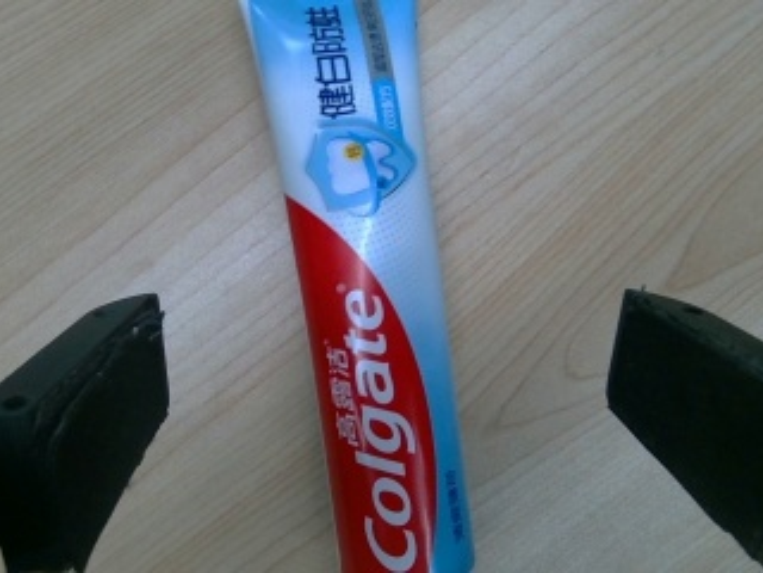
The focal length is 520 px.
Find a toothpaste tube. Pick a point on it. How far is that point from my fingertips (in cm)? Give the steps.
Where the fingertips would meet: at (378, 321), depth ≈ 11.4 cm
Toothpaste tube: at (335, 46), depth ≈ 15.5 cm
Forward = object depth − fingertip depth = 15.5 − 11.4 = 4.1 cm
Right of the fingertips ≈ -0.9 cm
Down from the fingertips ≈ -8.0 cm
Total distance = √(forward² + right² + down²) = √(4.1² + (-0.9)² + (-8.0)²) = 9.0 cm
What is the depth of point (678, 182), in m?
0.168
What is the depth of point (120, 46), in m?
0.176
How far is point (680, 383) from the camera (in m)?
0.081
